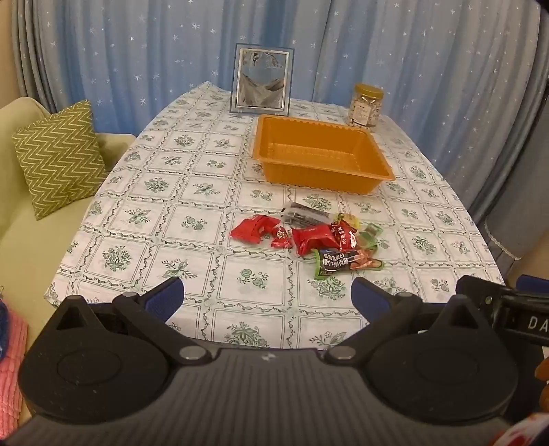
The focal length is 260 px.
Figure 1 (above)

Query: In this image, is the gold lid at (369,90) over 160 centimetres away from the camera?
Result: No.
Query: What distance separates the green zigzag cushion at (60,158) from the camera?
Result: Approx. 73.2 centimetres.
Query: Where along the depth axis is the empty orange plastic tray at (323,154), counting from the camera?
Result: Approx. 59.4 centimetres.
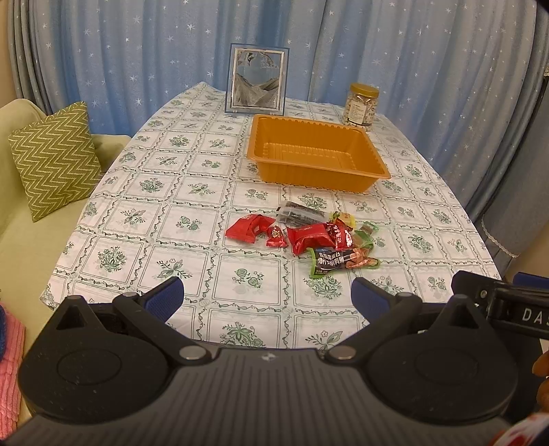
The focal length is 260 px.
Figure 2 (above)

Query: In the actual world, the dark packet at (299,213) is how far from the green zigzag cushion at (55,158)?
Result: Approx. 95.2 centimetres.
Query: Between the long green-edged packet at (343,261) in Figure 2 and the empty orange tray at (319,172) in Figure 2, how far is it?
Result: Approx. 18.2 centimetres.
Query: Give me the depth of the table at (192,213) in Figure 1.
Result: Approx. 40.8 centimetres.
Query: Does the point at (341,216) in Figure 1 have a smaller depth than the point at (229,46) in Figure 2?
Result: Yes.
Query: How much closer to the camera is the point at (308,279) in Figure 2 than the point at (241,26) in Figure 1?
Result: 41.9 centimetres.
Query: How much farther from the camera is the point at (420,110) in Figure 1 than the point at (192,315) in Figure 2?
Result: 68.5 centimetres.
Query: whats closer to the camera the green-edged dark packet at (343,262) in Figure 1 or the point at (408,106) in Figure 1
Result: The green-edged dark packet at (343,262) in Figure 1.
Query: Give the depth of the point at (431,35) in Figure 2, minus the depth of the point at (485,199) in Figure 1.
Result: -40.9 centimetres.
